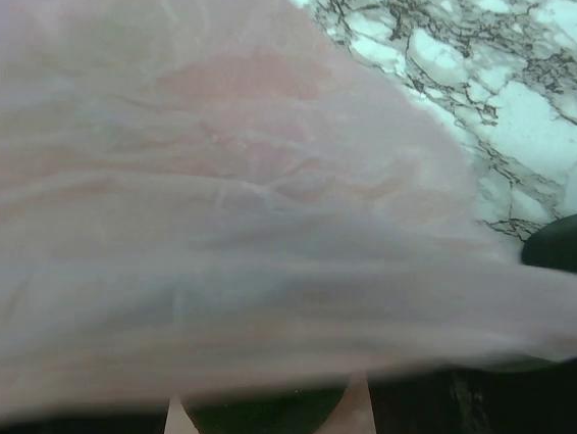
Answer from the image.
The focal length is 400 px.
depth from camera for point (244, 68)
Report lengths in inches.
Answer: Around 8.2 inches.
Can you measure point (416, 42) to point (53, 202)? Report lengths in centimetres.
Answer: Around 20.7 centimetres.
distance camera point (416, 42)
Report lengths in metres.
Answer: Around 0.228 metres.
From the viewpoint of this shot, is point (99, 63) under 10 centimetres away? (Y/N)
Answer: N.
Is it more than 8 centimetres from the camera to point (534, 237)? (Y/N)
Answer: Y.
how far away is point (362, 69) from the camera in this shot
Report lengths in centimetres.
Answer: Around 22.6 centimetres.
